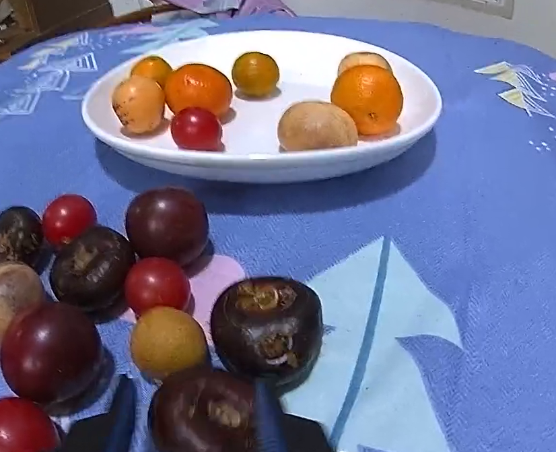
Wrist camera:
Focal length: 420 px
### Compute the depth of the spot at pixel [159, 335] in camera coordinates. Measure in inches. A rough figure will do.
~5 inches.

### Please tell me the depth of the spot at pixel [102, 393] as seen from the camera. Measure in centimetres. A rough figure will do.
~14 centimetres.

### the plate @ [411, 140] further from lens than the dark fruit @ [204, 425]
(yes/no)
Yes.

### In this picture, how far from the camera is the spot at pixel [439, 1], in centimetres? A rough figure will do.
~113 centimetres.

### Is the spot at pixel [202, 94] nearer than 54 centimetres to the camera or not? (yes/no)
Yes.

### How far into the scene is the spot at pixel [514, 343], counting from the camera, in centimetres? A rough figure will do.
~16 centimetres.

